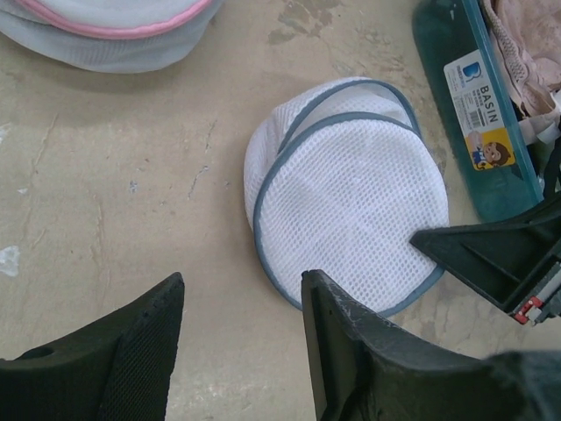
A gripper closing on the paper label near (465,72) needs an opening of about 0.045 meters.
In this image, the depth of the paper label near (465,72) is roughly 0.398 meters.
The real-world length of the paper label near (465,72) comes to approximately 0.122 meters.
The distance separating the paper label near (465,72) and the bag near (346,190) is roughly 0.234 meters.
The bag near (346,190) sits 0.282 meters from the camera.
